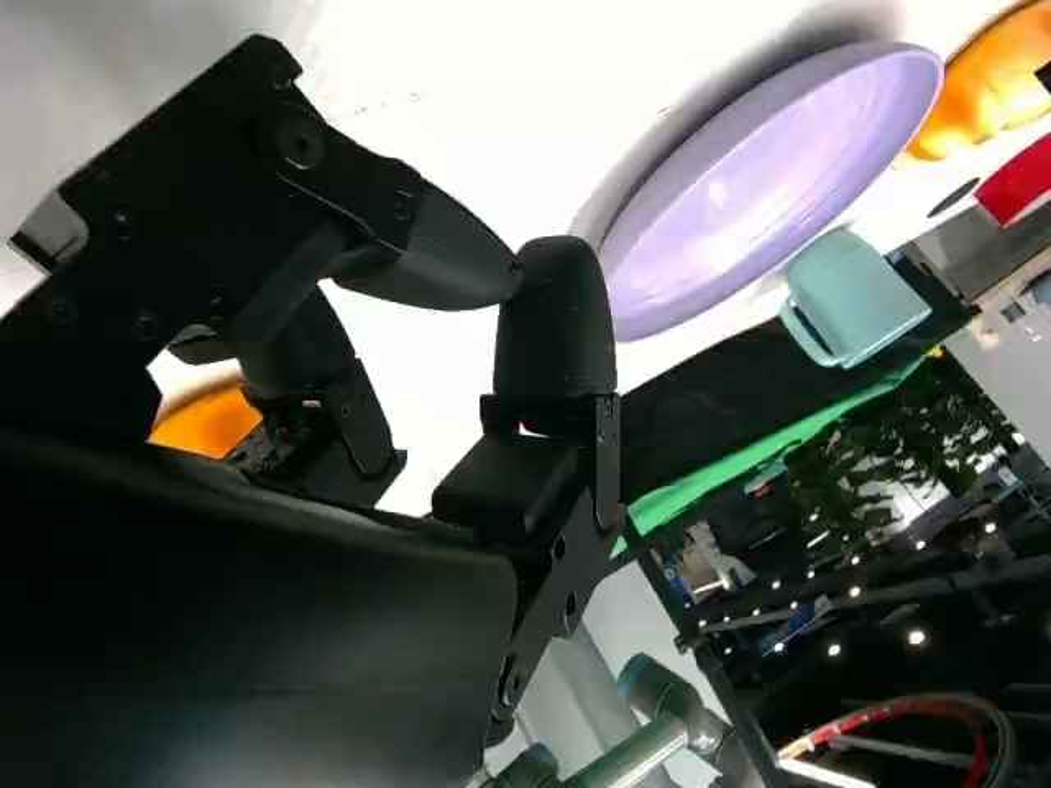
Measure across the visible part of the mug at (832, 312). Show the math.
True size ≈ 9.4 cm
Endpoints: (798, 345), (888, 261)
Size in pixels = √((888 − 798)² + (345 − 261)²) = 123 px
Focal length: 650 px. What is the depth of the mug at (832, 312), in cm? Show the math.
Depth = focal length × true size ÷ size in pixels = 650 × 9.4 ÷ 123 = 49.7 cm
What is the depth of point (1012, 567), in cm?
405.5
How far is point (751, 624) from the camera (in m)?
4.97
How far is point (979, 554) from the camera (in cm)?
417.9
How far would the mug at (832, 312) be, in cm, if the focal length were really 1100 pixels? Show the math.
Depth = focal length × true size ÷ size in pixels = 1100 × 9.4 ÷ 123 = 84.1 cm
